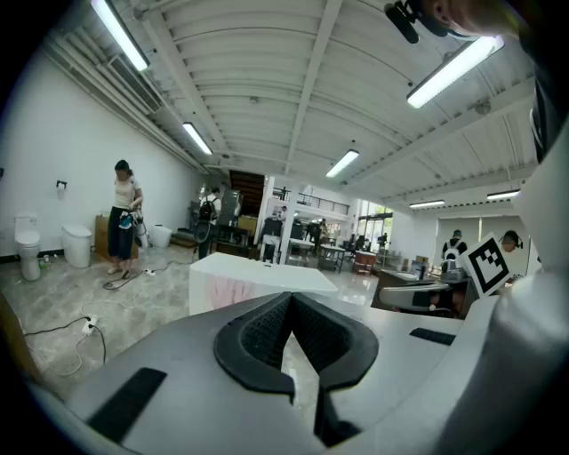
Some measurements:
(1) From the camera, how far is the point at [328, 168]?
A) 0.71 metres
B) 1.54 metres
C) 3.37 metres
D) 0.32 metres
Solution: C) 3.37 metres
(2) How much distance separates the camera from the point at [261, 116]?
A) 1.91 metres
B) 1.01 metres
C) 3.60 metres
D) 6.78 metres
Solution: A) 1.91 metres
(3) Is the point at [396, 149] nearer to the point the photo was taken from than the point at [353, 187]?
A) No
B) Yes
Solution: B) Yes
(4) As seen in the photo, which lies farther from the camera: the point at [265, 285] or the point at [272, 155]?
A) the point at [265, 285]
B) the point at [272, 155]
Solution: B) the point at [272, 155]
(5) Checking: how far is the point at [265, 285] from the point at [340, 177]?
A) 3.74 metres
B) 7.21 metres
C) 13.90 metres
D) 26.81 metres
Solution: A) 3.74 metres
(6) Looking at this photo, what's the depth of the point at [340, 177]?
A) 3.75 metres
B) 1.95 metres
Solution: A) 3.75 metres
